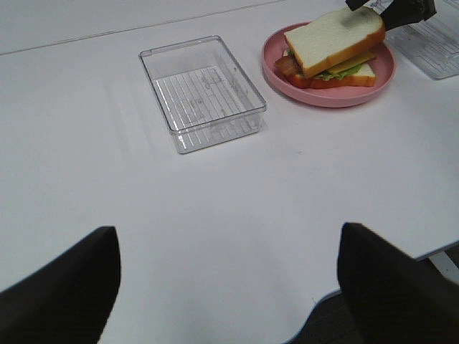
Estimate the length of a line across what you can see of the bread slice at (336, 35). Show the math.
Real size ≈ 13.4 cm
Endpoints: (294, 56), (379, 15)
Size in the image = √((379 - 294)² + (56 - 15)²) = 94 px
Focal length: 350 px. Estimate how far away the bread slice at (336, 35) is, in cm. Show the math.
Distance = focal length × real size / size in the image = 350 × 13.4 / 94 = 49.9 cm
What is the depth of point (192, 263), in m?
0.373
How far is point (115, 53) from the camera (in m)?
0.628
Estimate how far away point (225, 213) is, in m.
0.413
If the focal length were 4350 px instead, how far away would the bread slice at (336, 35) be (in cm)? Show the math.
Distance = focal length × real size / size in the image = 4350 × 13.4 / 94 = 620.1 cm
